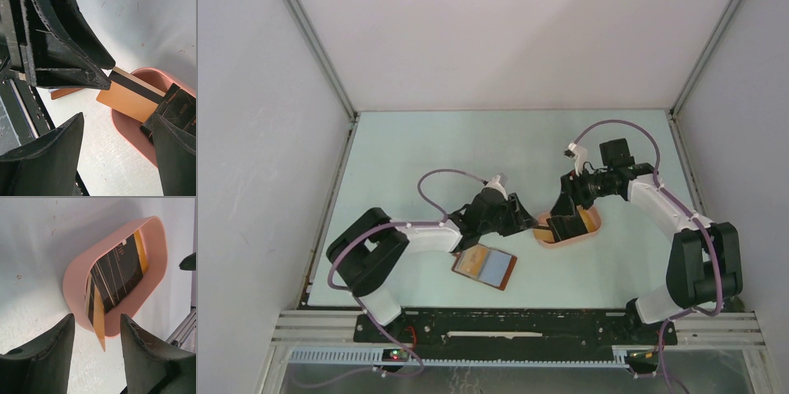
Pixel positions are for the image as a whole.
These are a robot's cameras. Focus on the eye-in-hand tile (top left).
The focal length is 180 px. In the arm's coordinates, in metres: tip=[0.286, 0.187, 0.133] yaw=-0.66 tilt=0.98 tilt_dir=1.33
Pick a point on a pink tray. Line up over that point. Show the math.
Pink tray: pixel (128, 136)
Where the gripper would land: (159, 106)
Offset right in the picture: about -0.036 m
Offset up in the picture: about -0.040 m
Picture right, in the arm's axes = (cos(yaw), sin(yaw)) = (cos(-0.66), sin(-0.66)) = (0.790, -0.613)
Picture up, in the arm's axes = (-sin(yaw), cos(yaw)) = (0.613, 0.790)
Move = offset right * picture right + offset up * picture up = -0.036 * (0.790, -0.613) + (-0.040) * (0.613, 0.790) = (-0.053, -0.010) m
New position = tip + move = (0.286, 0.187) + (-0.053, -0.010) = (0.233, 0.177) m
Length of the move = sqrt((-0.053)^2 + (-0.010)^2) = 0.054 m
Already lined up (within 0.02 m)? 0.054 >= 0.02, so no
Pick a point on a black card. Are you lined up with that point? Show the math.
Black card: pixel (190, 117)
Where the gripper would land: (159, 106)
Offset right in the picture: about 0.041 m
Offset up in the picture: about -0.012 m
Picture right, in the arm's axes = (cos(yaw), sin(yaw)) = (cos(-0.66), sin(-0.66)) = (0.790, -0.613)
Picture up, in the arm's axes = (-sin(yaw), cos(yaw)) = (0.613, 0.790)
Move = offset right * picture right + offset up * picture up = 0.041 * (0.790, -0.613) + (-0.012) * (0.613, 0.790) = (0.025, -0.035) m
New position = tip + move = (0.286, 0.187) + (0.025, -0.035) = (0.311, 0.152) m
Length of the move = sqrt(0.025^2 + (-0.035)^2) = 0.043 m
Lined up (within 0.02 m)? 0.043 >= 0.02, so no
